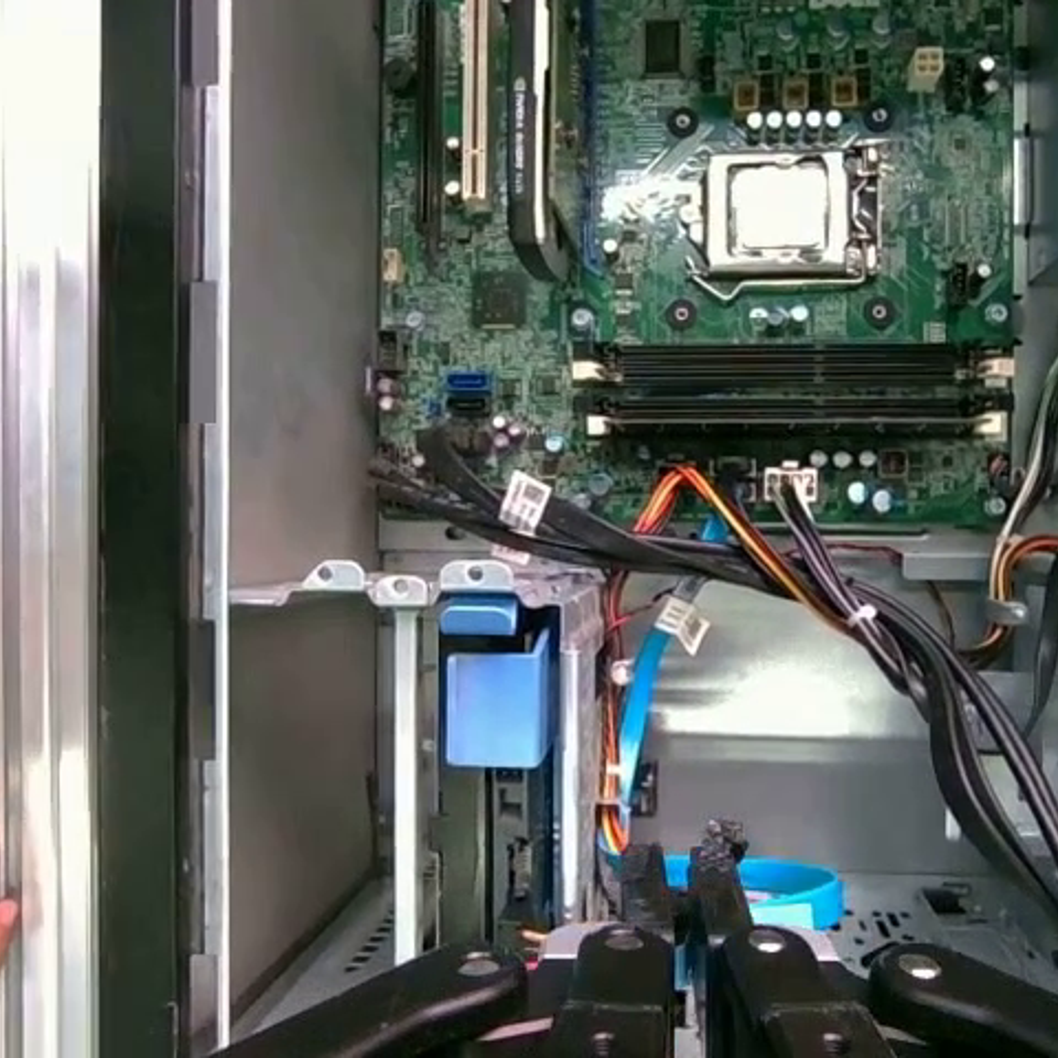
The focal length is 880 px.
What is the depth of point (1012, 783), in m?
0.25
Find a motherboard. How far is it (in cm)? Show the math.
Position in the image: (702, 232)
Edge pixels: (382, 263), (1012, 263)
Size in pixels = 1012 - 382 = 630 px
True size ≈ 24.1 cm
Depth = focal length · true size / size in pixels = 880 · 24.1 / 630 = 33.7 cm
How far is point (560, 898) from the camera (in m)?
0.21
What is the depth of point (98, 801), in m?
0.19
